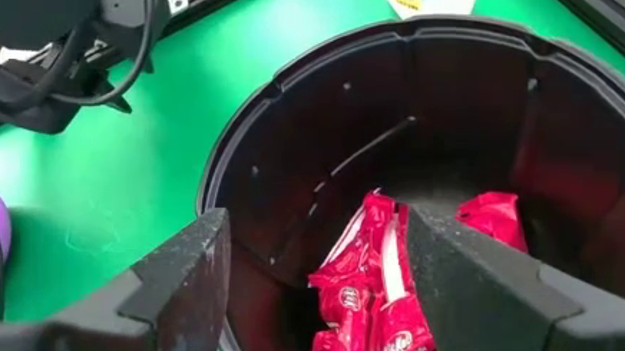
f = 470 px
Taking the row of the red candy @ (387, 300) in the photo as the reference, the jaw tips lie above it.
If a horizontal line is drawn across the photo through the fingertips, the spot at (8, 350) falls below it.
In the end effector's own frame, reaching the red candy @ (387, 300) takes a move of 50 millimetres right, 103 millimetres down and 106 millimetres forward.
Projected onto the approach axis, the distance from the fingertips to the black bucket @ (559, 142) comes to 101 millimetres.
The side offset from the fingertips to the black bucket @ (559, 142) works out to 119 millimetres right.
